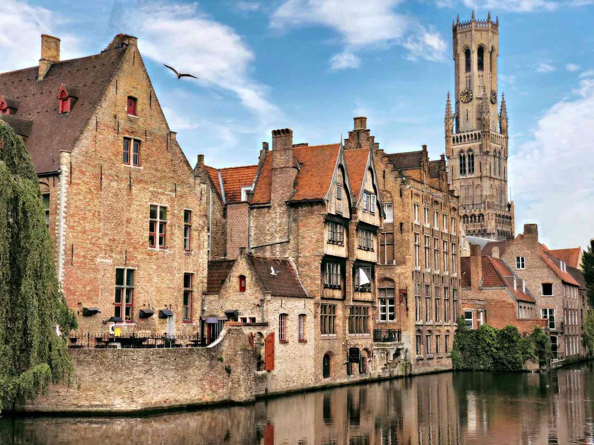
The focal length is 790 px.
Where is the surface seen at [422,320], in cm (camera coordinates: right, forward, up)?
(906, 5728, -710)

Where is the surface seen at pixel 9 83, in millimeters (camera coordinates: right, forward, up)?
(-15369, 42406, 7458)

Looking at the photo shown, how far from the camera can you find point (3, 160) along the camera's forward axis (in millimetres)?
27328

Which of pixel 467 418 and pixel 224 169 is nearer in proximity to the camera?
pixel 467 418

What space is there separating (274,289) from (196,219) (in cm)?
605

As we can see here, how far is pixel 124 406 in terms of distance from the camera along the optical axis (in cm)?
3116

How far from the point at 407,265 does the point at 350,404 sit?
20.8m

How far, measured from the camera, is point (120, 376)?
31234mm

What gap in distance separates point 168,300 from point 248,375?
7674 millimetres

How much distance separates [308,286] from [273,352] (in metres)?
5.93

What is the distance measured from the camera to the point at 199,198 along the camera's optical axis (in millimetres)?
43125

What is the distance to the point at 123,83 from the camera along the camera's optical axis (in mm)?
39156

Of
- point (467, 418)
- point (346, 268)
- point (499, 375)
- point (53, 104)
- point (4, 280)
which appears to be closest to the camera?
point (4, 280)

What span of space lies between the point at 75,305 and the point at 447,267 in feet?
117

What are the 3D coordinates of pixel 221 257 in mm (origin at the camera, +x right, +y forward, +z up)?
(-4538, 47594, -2090)

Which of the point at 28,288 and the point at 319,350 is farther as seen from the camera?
the point at 319,350

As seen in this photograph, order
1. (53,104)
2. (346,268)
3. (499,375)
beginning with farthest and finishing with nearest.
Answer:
(499,375)
(346,268)
(53,104)

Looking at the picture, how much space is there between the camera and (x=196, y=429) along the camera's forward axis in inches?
1100

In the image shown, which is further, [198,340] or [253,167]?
[253,167]

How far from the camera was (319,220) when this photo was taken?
44.2m

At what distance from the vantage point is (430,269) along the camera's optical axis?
60125 mm

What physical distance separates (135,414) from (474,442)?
43.2ft

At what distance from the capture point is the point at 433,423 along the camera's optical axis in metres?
30.8
